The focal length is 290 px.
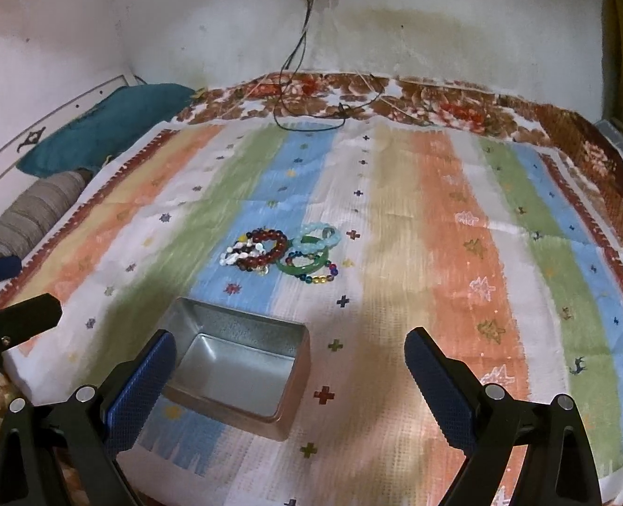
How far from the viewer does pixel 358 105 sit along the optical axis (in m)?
0.784

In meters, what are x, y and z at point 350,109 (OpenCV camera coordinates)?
(0.122, -0.428, 0.779)

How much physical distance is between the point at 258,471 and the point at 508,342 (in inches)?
11.70

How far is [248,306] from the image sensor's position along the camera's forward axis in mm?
337

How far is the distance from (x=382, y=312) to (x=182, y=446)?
25.3cm

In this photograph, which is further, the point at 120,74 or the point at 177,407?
the point at 120,74

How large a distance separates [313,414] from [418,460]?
10.8cm

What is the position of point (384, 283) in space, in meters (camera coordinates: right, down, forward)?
(0.089, 0.037, 0.344)

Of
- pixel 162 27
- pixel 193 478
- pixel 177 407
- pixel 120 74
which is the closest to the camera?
pixel 193 478

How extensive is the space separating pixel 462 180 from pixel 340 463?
1.730ft

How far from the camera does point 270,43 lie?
2.774 feet

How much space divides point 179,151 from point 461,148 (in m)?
0.733

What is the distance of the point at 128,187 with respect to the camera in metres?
0.585

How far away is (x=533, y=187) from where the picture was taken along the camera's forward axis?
0.493m

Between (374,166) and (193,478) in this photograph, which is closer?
(193,478)

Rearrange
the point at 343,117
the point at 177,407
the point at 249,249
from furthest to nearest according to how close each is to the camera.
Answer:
the point at 343,117, the point at 249,249, the point at 177,407

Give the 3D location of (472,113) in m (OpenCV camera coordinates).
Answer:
(0.501, -0.425, 0.707)

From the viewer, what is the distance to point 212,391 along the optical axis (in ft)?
0.839

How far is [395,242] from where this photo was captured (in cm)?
39.1

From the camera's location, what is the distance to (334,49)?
32.57 inches

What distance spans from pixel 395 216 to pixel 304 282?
0.600ft

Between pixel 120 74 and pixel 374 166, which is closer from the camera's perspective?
pixel 374 166

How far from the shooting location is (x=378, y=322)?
0.305 meters
